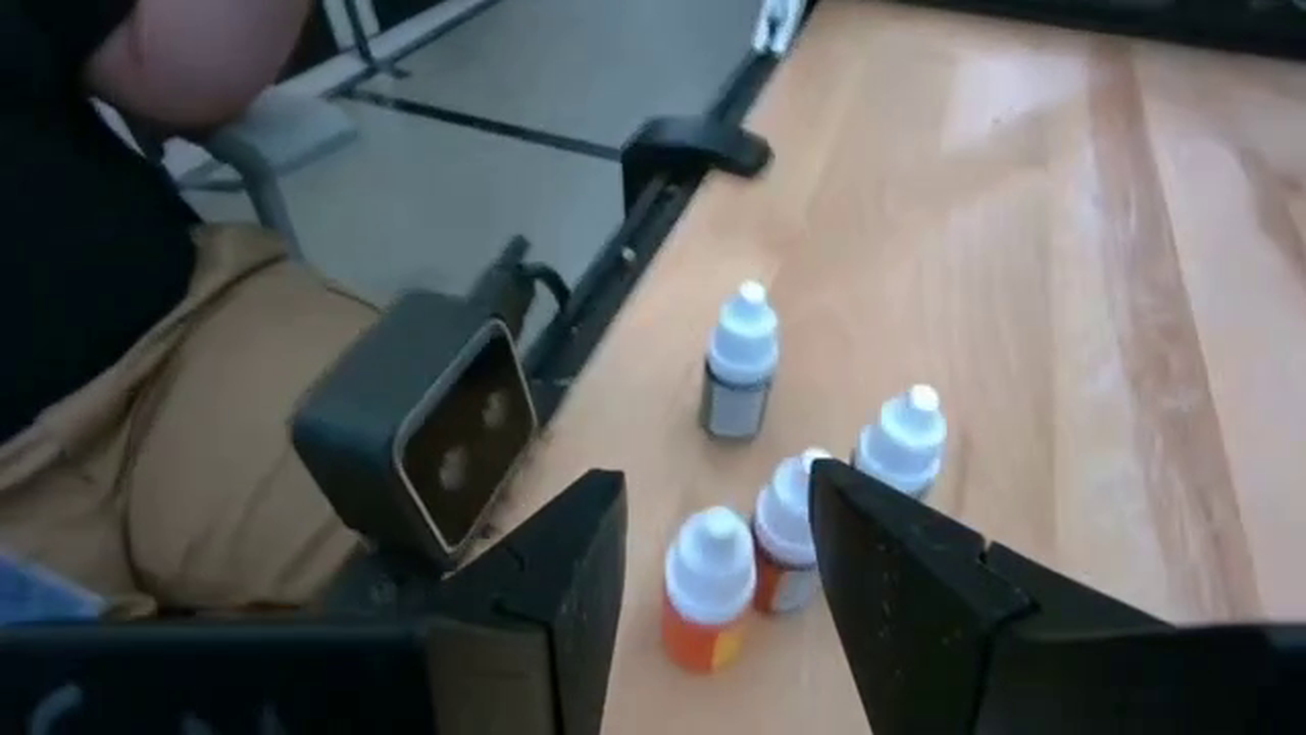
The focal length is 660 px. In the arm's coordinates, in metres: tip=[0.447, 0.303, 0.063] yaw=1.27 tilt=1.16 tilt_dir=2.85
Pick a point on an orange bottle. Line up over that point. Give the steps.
Orange bottle: at (709, 589)
Going straight down, the gripper lands at: (716, 537)
Offset right in the image ≈ -0.001 m
Offset up in the image ≈ -0.006 m
Image right, in the arm's axes = (cos(yaw), sin(yaw)) = (cos(1.27), sin(1.27)) = (0.296, 0.955)
Image up, in the arm's axes = (-sin(yaw), cos(yaw)) = (-0.955, 0.296)
Move = offset right × image right + offset up × image up = -0.001 × (0.296, 0.955) + (-0.006) × (-0.955, 0.296) = (0.005, -0.003) m
New position = tip + move = (0.447, 0.303) + (0.005, -0.003) = (0.452, 0.300) m
Distance to move = √(0.005² + (-0.003)²) = 0.006 m
Lined up before moving (within 0.02 m)? 0.006 < 0.02, so yes
